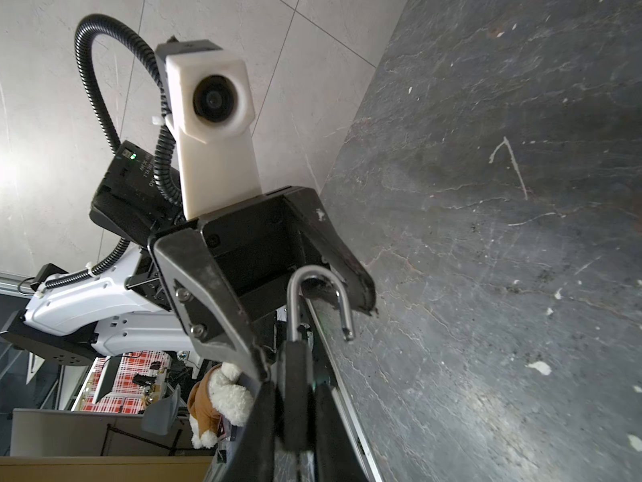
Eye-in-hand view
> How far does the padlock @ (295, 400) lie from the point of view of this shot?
That's 78 mm.
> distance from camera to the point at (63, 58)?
It's about 442 mm away.
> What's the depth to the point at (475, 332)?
Roughly 257 mm from the viewpoint.
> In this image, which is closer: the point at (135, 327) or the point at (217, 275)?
The point at (217, 275) is closer to the camera.
